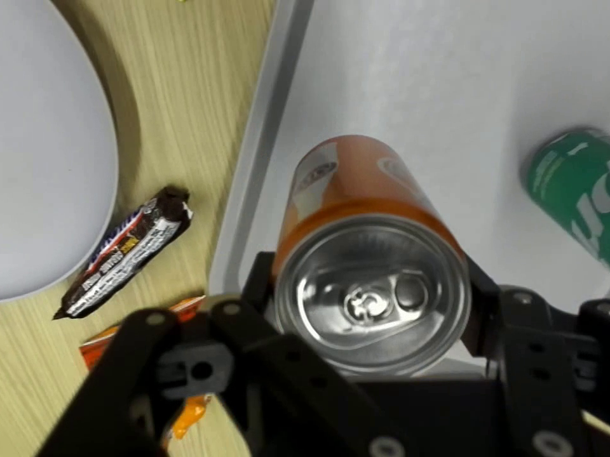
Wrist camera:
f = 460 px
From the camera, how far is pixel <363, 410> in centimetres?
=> 7.6
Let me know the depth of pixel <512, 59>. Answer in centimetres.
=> 28.0
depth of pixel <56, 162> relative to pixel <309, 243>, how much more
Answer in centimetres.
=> 16.7
